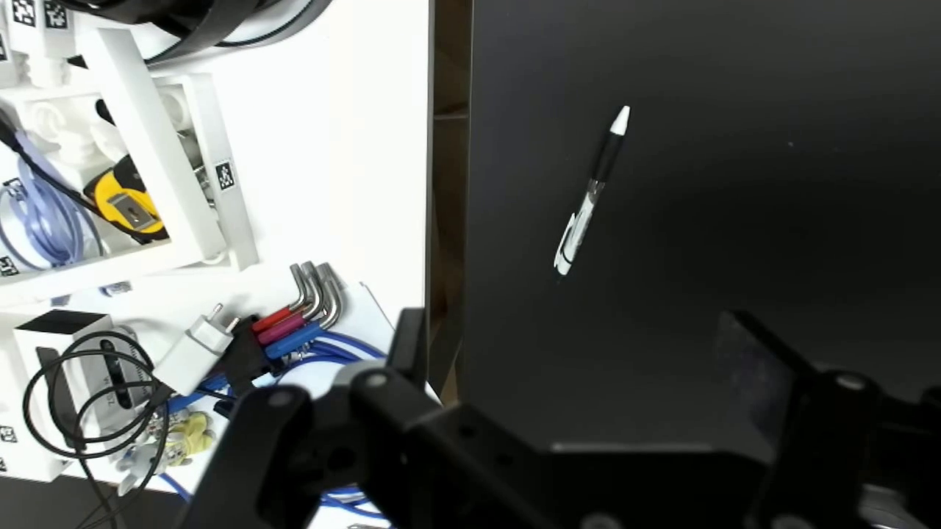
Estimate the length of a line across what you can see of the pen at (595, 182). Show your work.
Real size ≈ 13.1 cm
Endpoints: (557, 272), (628, 106)
Apparent size = √((628 − 557)² + (272 − 106)²) = 181 px
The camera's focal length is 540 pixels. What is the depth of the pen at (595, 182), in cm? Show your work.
Distance = focal length × real size / apparent size = 540 × 13.1 / 181 = 39.1 cm
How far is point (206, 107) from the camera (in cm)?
42.6
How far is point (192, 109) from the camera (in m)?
0.417
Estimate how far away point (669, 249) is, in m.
0.405
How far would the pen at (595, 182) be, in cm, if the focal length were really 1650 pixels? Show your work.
Distance = focal length × real size / apparent size = 1650 × 13.1 / 181 = 119.4 cm
